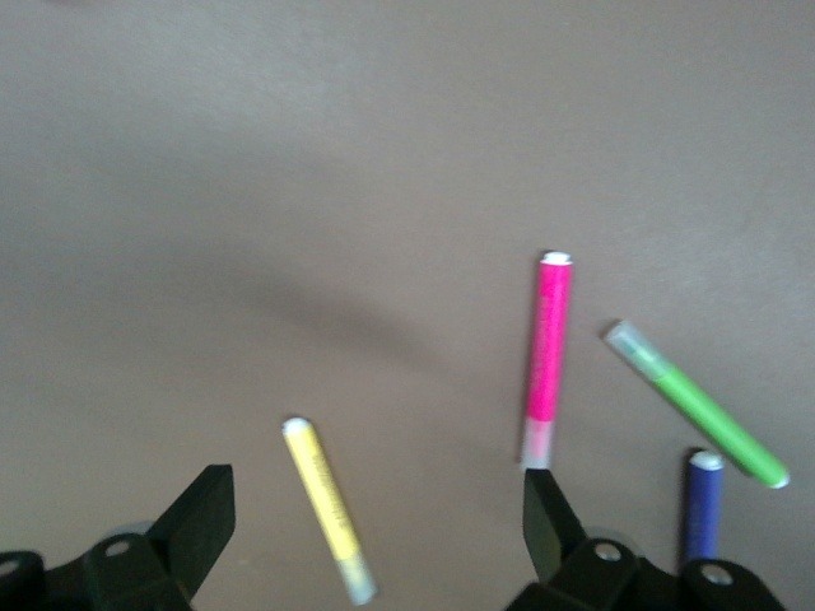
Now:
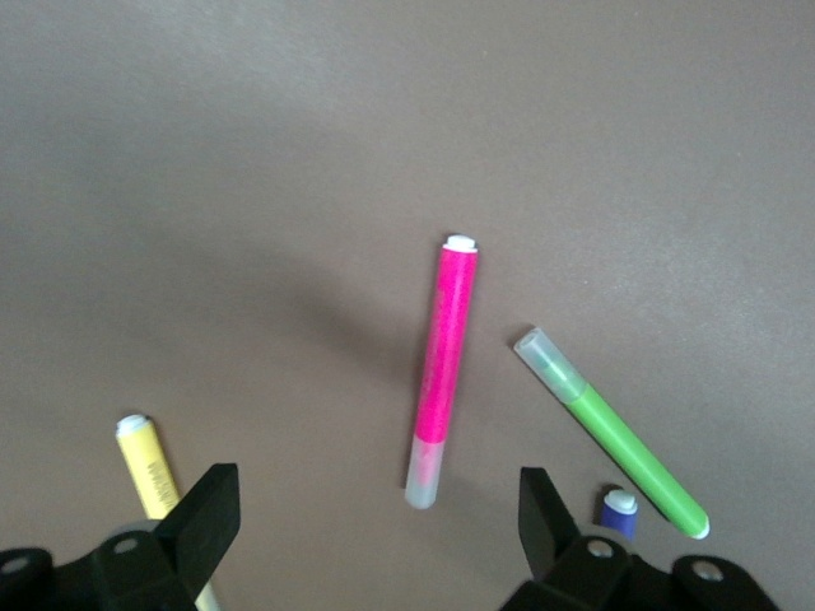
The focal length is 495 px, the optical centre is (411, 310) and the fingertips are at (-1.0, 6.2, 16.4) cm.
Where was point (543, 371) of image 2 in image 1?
[631, 355]
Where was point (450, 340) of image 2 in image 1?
[553, 337]
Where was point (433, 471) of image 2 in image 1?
[545, 445]
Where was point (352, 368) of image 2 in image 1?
[471, 366]
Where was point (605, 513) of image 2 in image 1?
[693, 472]
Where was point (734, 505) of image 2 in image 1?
[810, 458]
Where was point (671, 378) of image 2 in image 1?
[742, 353]
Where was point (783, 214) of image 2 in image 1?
out of view
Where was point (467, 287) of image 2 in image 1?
[566, 292]
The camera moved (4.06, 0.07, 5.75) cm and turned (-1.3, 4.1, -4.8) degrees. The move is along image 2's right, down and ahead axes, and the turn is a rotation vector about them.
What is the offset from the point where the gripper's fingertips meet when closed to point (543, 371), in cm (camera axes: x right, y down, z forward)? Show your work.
Match in image 1: (631, 355)
Lens distortion: small
Corrected for the turn = (631, 355) rotated by (1.3, -4.1, 4.8) degrees = (586, 359)
Disparity in x = 586 - 543 = 43 px
Pixels from centre = 586 - 411 = 175 px
Depth = (focal length * move right - pixels from centre * move ahead) / disparity = (495 * 4.06 - 175 * 5.75) / 43 = (2009.7 - 1006.25) / 43 = 1003.45 / 43 = 23.3 cm
Right of the camera = (x - centre x) * depth / focal length = (543 - 411) * 23.3 / 495 = 6.2 cm
Down from the camera = (y - centre y) * depth / focal length = (371 - 310) * 23.3 / 495 = 2.9 cm
Offset = (right, down, depth) - fingertips = (6.2, 2.9, 23.3) - (-1.0, 6.2, 16.4) = (7.2, -3.3, 6.9) cm
If I closed now, would that point be between the fingertips? no
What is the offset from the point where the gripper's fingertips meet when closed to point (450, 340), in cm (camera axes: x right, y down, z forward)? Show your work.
Match in image 1: (553, 337)
Lens distortion: small
Corrected for the turn = (553, 337) rotated by (1.3, -4.1, 4.8) degrees = (513, 335)
Disparity in x = 513 - 450 = 63 px
Pixels from centre = 513 - 411 = 102 px
Depth = (focal length * move right - pixels from centre * move ahead) / disparity = (495 * 4.06 - 102 * 5.75) / 63 = (2009.7 - 586.5) / 63 = 1423.2 / 63 = 22.6 cm
Right of the camera = (x - centre x) * depth / focal length = (450 - 411) * 22.6 / 495 = 1.8 cm
Down from the camera = (y - centre y) * depth / focal length = (340 - 310) * 22.6 / 495 = 1.4 cm
Offset = (right, down, depth) - fingertips = (1.8, 1.4, 22.6) - (-1.0, 6.2, 16.4) = (2.8, -4.8, 6.2) cm
If I closed now, would that point be between the fingertips? no
